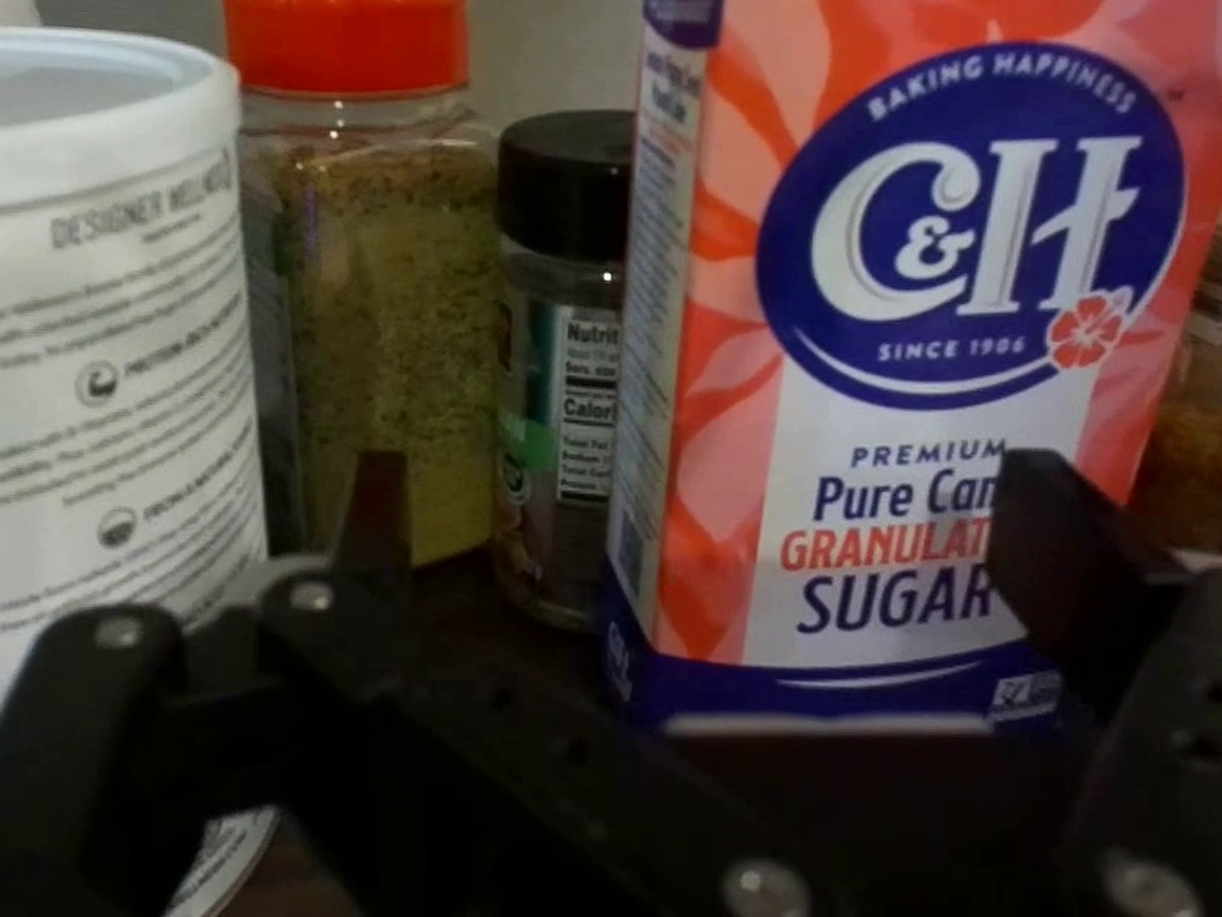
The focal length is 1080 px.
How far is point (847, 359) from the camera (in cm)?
18.6
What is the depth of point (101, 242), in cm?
13.6
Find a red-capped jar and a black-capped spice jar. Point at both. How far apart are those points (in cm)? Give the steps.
Red-capped jar: at (371, 232), depth ≈ 23.9 cm
Black-capped spice jar: at (561, 146), depth ≈ 22.8 cm
Gap in the image plane ≈ 4.5 cm
Depth gap = 23.9 − 22.8 = 1.1 cm
Total distance = √(gap in the image plane² + depth gap²) = √(4.5² + 1.1²) = 4.6 cm
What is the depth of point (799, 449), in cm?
19.3
